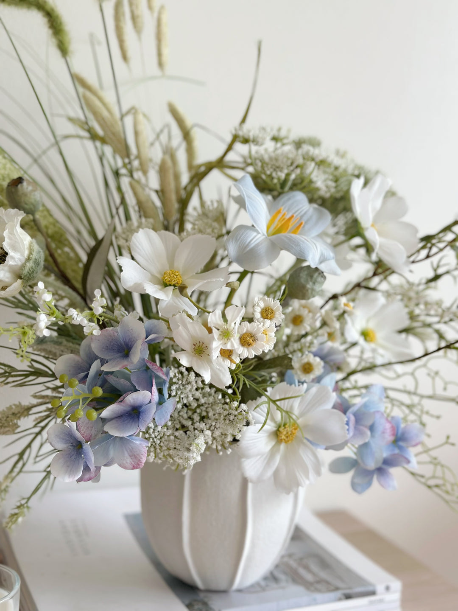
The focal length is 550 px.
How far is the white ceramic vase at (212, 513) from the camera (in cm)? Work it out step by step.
Edges: (141, 504), (302, 504)
Real size ≈ 17.4 cm
Size in the image = 302 - 141 = 161 px
Distance from the camera = focal length × real size / size in the image = 550 × 17.4 / 161 = 59.4 cm
